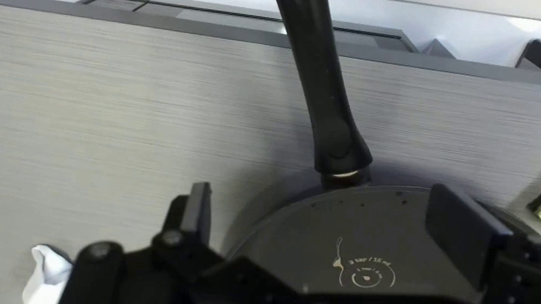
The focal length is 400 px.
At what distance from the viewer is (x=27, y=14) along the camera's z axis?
324 mm

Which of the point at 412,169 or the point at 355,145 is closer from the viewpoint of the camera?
the point at 355,145

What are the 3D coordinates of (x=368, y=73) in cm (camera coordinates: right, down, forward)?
(7.8, -6.3, 32.5)

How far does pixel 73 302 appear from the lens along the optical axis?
86 millimetres

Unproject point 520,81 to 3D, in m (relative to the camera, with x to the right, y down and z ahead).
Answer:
(0.189, -0.054, 0.320)

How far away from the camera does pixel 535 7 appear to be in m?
1.02

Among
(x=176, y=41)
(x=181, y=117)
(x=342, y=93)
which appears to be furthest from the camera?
(x=181, y=117)

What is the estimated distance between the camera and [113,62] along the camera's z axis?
337mm

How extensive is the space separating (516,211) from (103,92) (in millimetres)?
391

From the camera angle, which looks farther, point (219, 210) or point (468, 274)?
point (219, 210)

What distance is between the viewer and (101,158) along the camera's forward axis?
393 mm

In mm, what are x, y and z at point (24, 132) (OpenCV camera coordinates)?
(-248, -20, 386)

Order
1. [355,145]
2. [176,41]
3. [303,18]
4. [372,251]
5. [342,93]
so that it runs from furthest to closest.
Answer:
1. [372,251]
2. [176,41]
3. [355,145]
4. [342,93]
5. [303,18]

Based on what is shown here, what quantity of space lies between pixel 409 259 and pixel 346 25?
0.43 m

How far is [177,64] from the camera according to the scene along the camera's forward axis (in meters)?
0.33

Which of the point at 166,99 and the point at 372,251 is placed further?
the point at 372,251

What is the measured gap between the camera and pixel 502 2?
1.02 metres

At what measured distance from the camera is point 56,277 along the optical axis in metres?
0.46

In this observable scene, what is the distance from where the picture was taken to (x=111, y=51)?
1.092ft

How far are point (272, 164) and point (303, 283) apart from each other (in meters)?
0.13

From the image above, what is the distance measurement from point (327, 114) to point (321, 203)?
12.6 centimetres

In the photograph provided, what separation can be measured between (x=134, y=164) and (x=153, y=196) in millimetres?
42
